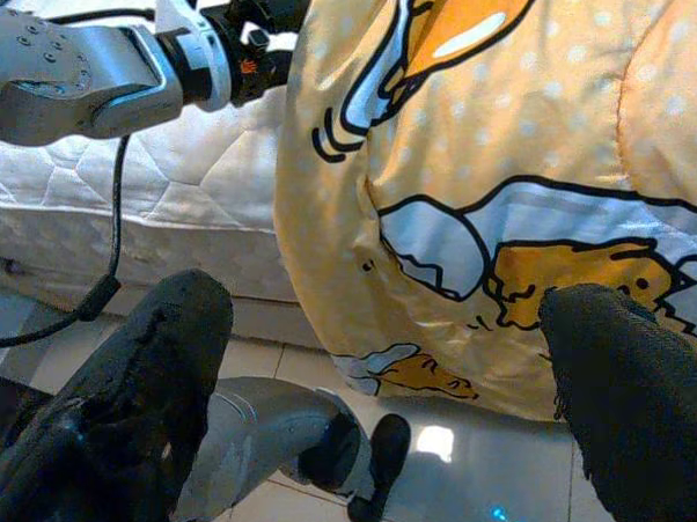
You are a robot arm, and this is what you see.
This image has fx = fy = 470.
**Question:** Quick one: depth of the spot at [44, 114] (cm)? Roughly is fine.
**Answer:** Roughly 24 centimeters from the viewpoint.

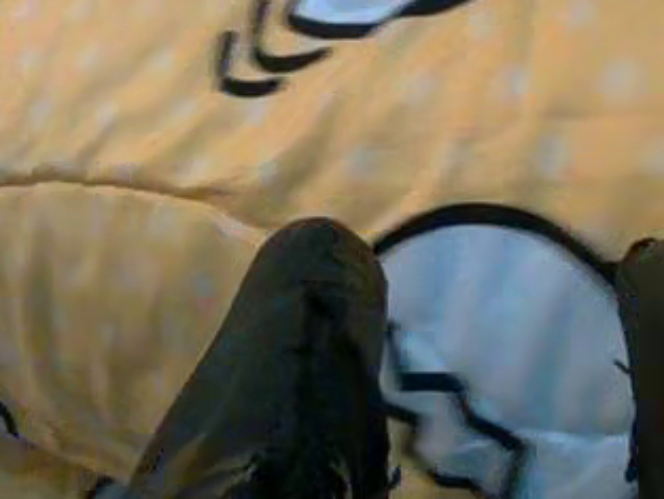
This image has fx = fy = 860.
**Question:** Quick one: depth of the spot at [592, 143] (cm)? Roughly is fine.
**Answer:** Roughly 21 centimeters from the viewpoint.

